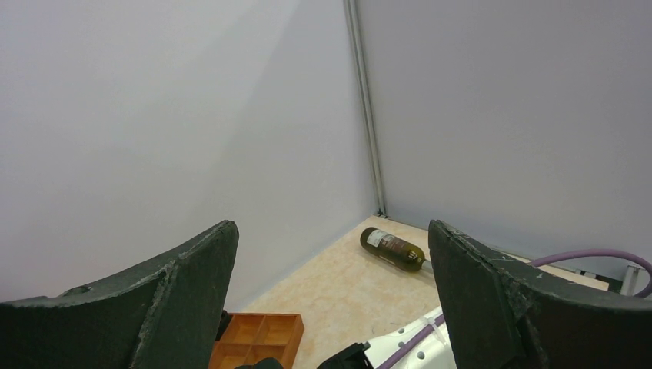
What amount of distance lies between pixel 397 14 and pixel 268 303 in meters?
0.881

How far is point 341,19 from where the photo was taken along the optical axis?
101.8cm

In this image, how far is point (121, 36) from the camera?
0.637 m

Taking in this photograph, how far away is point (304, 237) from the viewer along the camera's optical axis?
3.463ft

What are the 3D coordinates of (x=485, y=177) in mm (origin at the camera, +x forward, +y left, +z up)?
(944, -439, 21)

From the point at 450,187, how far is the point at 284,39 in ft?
2.157

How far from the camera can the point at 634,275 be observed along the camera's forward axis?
0.758 metres

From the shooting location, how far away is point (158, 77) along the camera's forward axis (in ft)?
2.279

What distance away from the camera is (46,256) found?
613 mm

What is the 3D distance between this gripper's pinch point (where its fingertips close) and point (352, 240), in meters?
0.990

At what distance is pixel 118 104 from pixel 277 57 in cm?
40.7

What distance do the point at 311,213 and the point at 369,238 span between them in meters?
0.201

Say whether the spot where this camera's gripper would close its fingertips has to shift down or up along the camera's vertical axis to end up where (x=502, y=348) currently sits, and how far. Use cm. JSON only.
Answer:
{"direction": "down", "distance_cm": 2.3}

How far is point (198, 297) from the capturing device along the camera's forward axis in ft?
0.346

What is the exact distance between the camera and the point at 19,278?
0.592m

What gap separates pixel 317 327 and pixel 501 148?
66.1 centimetres

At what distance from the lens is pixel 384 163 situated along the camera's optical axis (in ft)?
3.931

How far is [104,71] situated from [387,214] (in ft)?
3.251

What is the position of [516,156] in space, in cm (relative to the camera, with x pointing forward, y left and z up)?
(86.1, -48.2, 7.3)

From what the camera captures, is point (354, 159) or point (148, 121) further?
point (354, 159)

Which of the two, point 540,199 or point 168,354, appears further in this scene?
point 540,199

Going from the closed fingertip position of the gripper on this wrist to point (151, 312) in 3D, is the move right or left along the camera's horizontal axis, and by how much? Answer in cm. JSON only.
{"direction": "left", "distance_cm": 4.3}

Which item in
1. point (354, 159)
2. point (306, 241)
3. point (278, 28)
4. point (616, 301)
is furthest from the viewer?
point (354, 159)

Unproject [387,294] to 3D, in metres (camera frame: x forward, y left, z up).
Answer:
(0.863, -0.147, -0.285)

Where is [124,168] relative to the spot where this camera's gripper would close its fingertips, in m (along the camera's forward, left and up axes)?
(0.530, 0.426, 0.052)

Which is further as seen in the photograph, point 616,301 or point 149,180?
point 149,180

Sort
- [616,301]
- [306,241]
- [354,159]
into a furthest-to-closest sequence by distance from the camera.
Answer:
[354,159] > [306,241] > [616,301]
